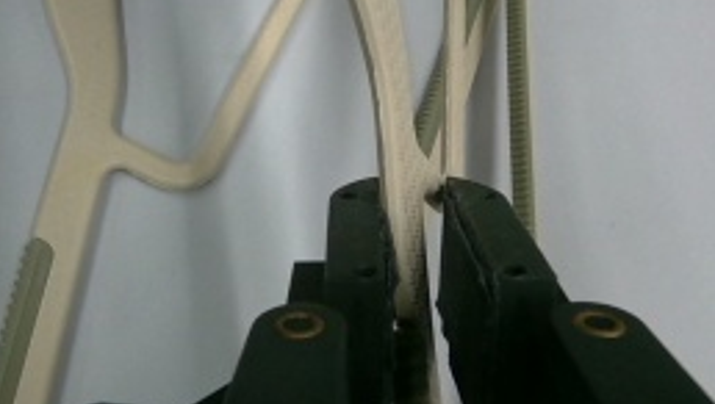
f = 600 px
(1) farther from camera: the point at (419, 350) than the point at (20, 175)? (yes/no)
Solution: No.
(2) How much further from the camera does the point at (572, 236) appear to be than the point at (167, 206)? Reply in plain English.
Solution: From the camera, the point at (572, 236) is more distant than the point at (167, 206) by 4.7 cm.
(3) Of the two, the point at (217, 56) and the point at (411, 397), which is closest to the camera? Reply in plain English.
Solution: The point at (217, 56) and the point at (411, 397) differ in depth, and the closer of them is the point at (411, 397).
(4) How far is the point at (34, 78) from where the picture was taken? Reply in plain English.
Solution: The distance between the lens and the point at (34, 78) is 13.5 cm.
